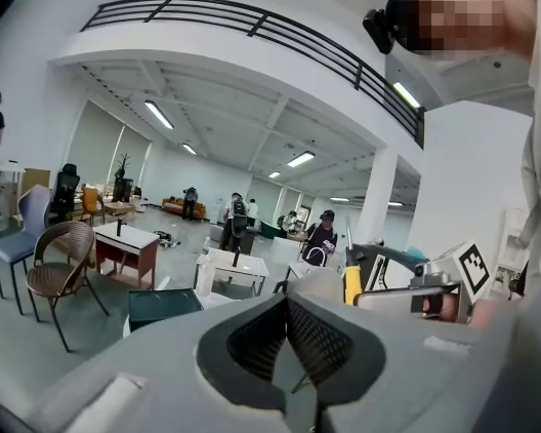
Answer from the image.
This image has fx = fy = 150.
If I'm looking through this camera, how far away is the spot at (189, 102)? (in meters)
2.253
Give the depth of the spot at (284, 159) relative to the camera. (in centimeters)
430.6
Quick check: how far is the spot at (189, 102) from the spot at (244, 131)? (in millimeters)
1323
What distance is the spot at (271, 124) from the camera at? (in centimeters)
231.0
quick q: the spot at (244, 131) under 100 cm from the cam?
No
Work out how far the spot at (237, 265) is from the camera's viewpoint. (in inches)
60.4
